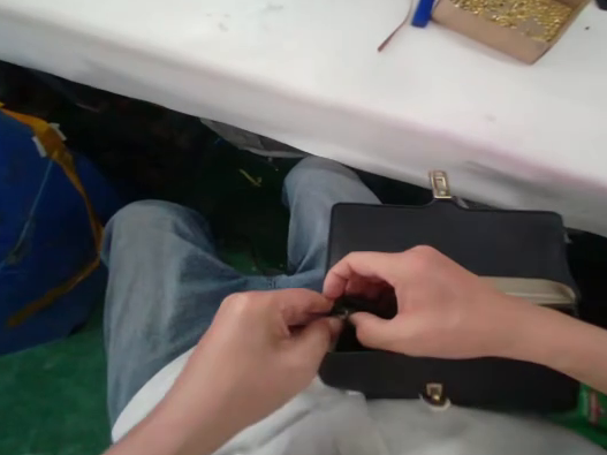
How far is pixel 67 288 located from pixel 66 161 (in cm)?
39.3

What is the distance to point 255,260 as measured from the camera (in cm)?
109.4

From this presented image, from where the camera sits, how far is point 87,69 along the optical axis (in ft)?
1.631

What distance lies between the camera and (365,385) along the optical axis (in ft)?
1.083

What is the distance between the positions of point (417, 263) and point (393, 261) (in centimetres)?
1.9

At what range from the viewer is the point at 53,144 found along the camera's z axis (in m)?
0.636

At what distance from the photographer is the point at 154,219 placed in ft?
1.710

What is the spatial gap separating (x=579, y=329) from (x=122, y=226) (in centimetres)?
53.0

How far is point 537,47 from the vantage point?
1.096ft

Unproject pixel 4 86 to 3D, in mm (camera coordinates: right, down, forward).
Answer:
(-836, -525, 1012)

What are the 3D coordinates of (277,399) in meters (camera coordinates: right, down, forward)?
(-0.014, 0.136, 0.245)

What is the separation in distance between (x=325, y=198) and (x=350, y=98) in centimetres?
17.9

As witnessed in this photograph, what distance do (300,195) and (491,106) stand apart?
11.16 inches

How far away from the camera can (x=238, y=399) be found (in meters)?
0.233

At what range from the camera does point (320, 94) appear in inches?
14.70

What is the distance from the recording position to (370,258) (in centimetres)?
28.6

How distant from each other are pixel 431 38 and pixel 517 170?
0.757 ft

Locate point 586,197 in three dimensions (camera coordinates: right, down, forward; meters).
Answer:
(0.323, -0.045, 0.375)
